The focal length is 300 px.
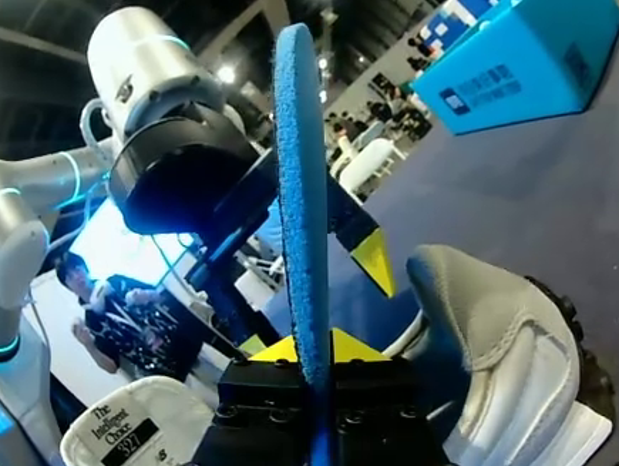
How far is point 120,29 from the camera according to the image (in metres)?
0.199

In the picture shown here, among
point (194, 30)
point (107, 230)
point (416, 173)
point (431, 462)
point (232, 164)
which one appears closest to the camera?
point (431, 462)

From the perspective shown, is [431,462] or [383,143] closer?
[431,462]

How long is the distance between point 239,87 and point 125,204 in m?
7.323

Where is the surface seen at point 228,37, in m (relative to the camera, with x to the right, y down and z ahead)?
(-1.738, -4.024, 5.121)

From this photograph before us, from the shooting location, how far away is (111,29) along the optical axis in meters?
0.200

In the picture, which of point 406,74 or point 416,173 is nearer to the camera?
point 416,173

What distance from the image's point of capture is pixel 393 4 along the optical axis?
17.486 feet

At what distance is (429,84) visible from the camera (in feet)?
1.537

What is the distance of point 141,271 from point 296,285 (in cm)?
194.3

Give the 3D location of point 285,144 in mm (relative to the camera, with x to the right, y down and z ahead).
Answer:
(-5, -19, 62)

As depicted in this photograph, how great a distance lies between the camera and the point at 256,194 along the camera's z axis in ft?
0.607

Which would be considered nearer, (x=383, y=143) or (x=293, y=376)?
(x=293, y=376)

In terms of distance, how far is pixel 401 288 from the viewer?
334mm

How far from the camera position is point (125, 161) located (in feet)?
0.423

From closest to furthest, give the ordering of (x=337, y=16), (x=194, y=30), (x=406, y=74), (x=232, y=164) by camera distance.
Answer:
(x=232, y=164) → (x=194, y=30) → (x=406, y=74) → (x=337, y=16)

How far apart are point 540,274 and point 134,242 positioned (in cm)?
200.1

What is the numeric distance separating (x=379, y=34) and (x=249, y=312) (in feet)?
25.661

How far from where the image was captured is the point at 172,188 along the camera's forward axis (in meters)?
0.148

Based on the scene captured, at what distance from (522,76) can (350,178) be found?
1807 millimetres

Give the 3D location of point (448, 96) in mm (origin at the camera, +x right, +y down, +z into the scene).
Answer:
(244, -239, 447)

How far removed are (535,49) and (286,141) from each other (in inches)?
13.11

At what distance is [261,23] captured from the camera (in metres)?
5.379
